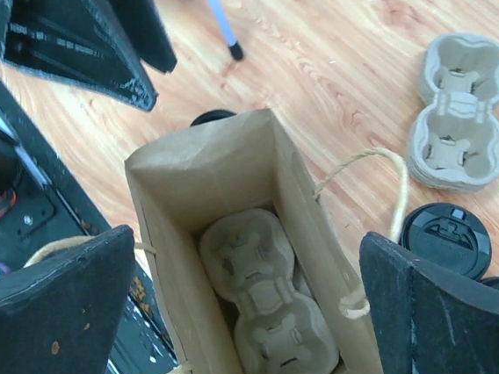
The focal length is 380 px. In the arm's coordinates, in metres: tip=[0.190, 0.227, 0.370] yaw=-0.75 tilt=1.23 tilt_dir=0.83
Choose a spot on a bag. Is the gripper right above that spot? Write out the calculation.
Bag: at (183, 168)
Spot straight below the gripper: (271, 294)
Error right in the image ≈ -0.059 m
Error up in the image ≈ 0.076 m
Image right, in the arm's axes = (cos(yaw), sin(yaw)) = (cos(-0.75), sin(-0.75)) = (0.732, -0.682)
Image up, in the arm's axes = (-sin(yaw), cos(yaw)) = (0.682, 0.732)
Move = error right × image right + error up × image up = -0.059 × (0.732, -0.682) + 0.076 × (0.682, 0.732) = (0.009, 0.096) m
New position = tip + move = (0.190, 0.227) + (0.009, 0.096) = (0.199, 0.323) m
Distance to move = √(0.009² + 0.096²) = 0.096 m
Lined up (within 0.02 m)? 0.096 ≥ 0.02, so no
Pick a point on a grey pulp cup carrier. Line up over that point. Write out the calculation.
Grey pulp cup carrier: at (270, 304)
Spot straight below the gripper: (271, 294)
Error right in the image ≈ -0.002 m
Error up in the image ≈ -0.011 m
Image right, in the arm's axes = (cos(yaw), sin(yaw)) = (cos(-0.75), sin(-0.75)) = (0.732, -0.682)
Image up, in the arm's axes = (-sin(yaw), cos(yaw)) = (0.682, 0.732)
Move = error right × image right + error up × image up = -0.002 × (0.732, -0.682) + (-0.011) × (0.682, 0.732) = (-0.009, -0.007) m
New position = tip + move = (0.190, 0.227) + (-0.009, -0.007) = (0.181, 0.220) m
Distance to move = √((-0.009)² + (-0.007)²) = 0.011 m
Lined up to begin with (within 0.02 m)? 0.011 < 0.02, so yes
